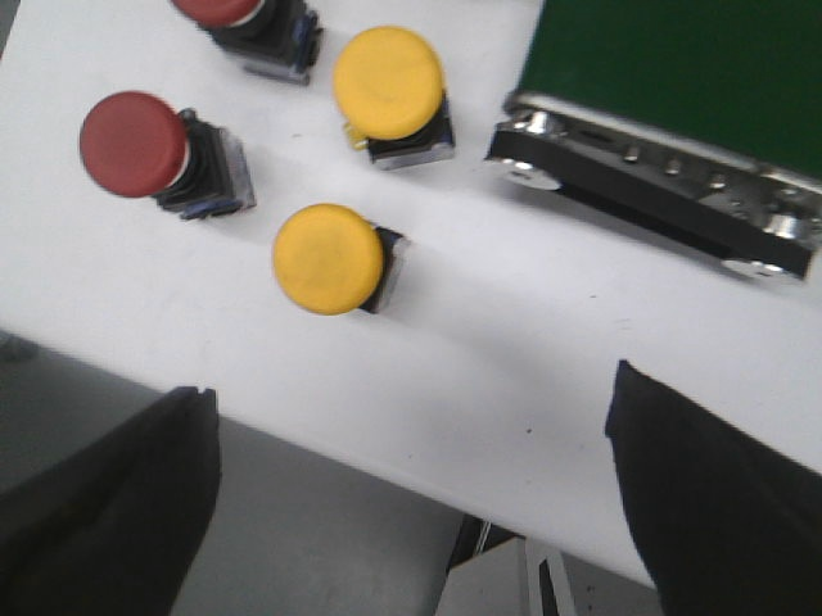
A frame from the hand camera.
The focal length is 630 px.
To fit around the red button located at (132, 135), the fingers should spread 1.5 inches.
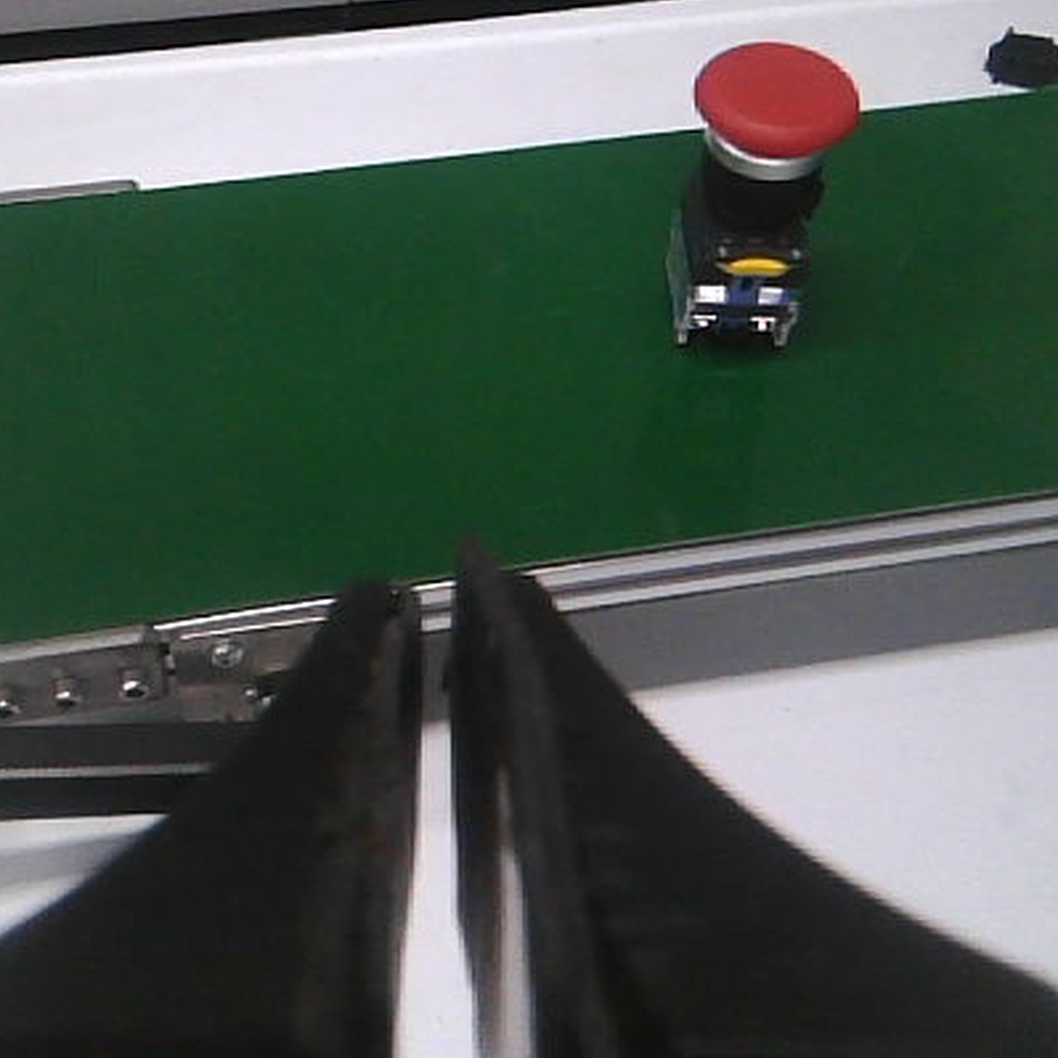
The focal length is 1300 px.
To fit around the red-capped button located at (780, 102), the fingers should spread 1.4 inches.
